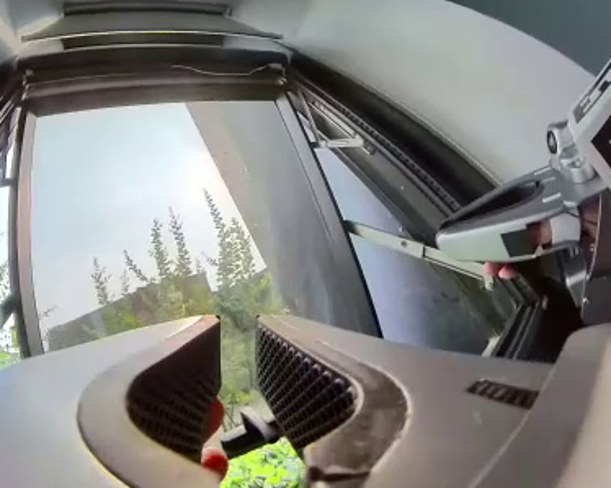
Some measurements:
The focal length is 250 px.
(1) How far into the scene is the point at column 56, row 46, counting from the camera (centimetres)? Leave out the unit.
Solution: 26.1
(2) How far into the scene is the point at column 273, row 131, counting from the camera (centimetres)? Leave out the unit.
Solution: 62.4
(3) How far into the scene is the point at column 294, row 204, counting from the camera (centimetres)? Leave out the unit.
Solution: 60.2
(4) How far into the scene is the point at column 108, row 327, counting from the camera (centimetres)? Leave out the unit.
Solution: 33.8
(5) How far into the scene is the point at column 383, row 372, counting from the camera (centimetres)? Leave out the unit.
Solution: 7.2
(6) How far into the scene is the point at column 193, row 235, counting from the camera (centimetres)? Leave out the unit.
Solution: 45.2
